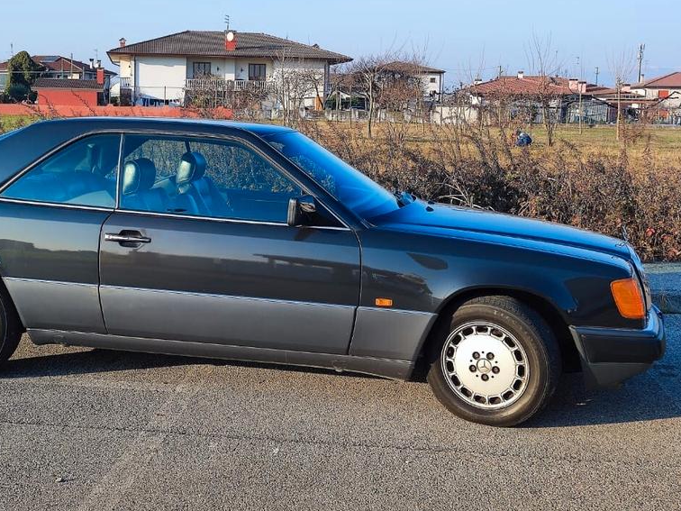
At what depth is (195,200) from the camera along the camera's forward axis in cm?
498

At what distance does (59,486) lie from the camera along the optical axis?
12.6 ft

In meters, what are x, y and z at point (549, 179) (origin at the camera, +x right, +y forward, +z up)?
(2.29, 10.21, 0.84)

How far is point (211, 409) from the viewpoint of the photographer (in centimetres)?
488

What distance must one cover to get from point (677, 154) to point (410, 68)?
5643mm

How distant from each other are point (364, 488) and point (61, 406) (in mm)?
1786

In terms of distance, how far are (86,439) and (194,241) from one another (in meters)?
1.16

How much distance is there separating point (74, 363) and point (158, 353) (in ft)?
2.36

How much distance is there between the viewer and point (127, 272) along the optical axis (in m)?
4.88

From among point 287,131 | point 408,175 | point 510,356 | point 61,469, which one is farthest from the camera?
point 408,175

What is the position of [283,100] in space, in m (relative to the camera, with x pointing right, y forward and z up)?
(-0.82, 12.96, 2.23)

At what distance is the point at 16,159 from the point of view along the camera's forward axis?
5137 mm

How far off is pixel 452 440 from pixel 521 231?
4.31 feet

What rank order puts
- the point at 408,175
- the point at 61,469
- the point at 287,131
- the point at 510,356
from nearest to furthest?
the point at 61,469 < the point at 510,356 < the point at 287,131 < the point at 408,175

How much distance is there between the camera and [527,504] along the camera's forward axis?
13.1ft

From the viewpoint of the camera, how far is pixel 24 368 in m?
5.41

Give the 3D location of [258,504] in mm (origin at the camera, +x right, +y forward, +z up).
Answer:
(-346, 3801, -1034)

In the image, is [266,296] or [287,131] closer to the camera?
[266,296]

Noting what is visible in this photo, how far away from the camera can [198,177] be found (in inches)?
199

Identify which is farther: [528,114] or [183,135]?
[528,114]

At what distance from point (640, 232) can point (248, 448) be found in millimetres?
6462

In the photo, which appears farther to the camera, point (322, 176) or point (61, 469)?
point (322, 176)

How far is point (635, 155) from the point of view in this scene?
1121 cm
